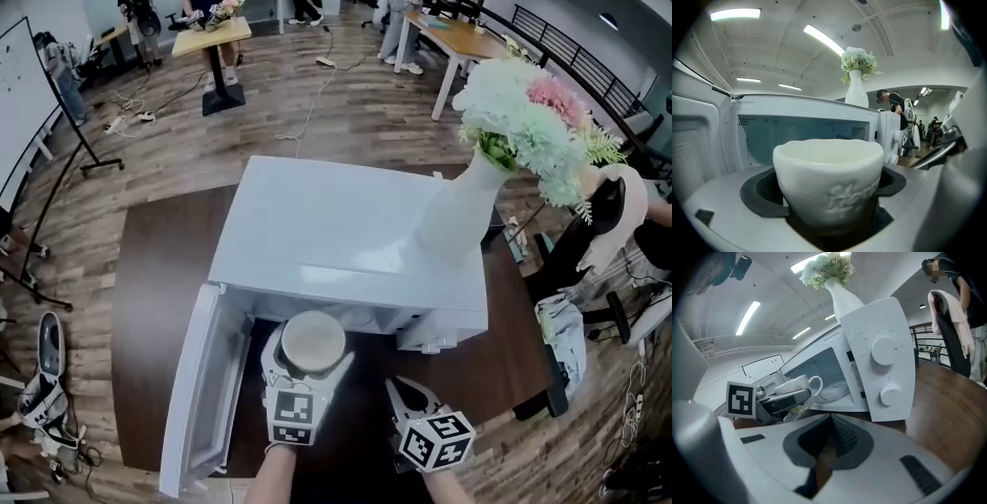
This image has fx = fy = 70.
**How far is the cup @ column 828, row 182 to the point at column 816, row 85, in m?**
5.39 metres

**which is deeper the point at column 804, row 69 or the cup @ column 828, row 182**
The point at column 804, row 69

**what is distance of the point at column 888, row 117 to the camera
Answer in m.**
0.17 metres

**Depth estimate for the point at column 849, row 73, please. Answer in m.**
0.32 metres

